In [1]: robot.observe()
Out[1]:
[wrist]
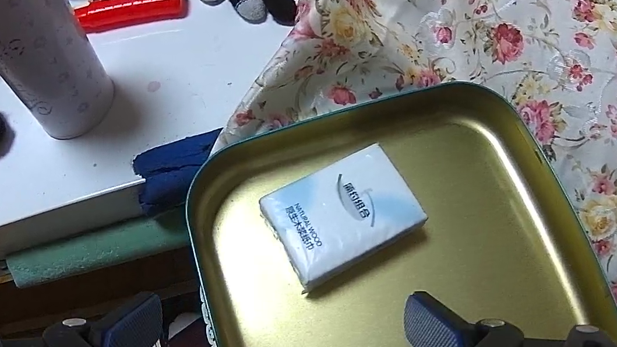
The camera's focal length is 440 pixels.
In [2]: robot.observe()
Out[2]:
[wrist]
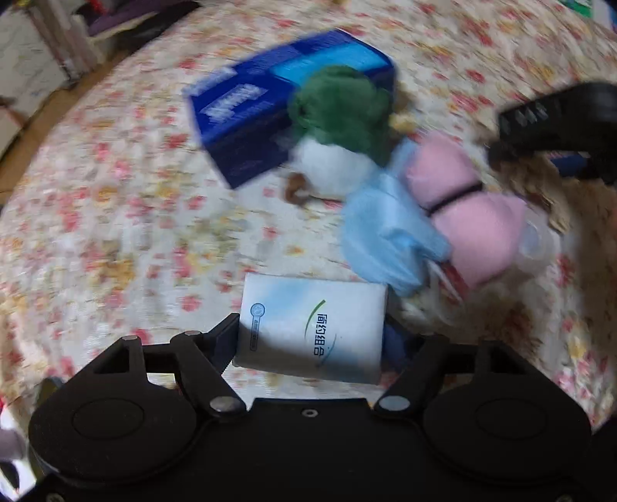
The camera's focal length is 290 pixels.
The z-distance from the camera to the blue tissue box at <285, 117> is 7 inches.
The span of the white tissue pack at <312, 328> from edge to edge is 2 inches.
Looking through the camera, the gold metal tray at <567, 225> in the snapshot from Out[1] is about 8 inches away.
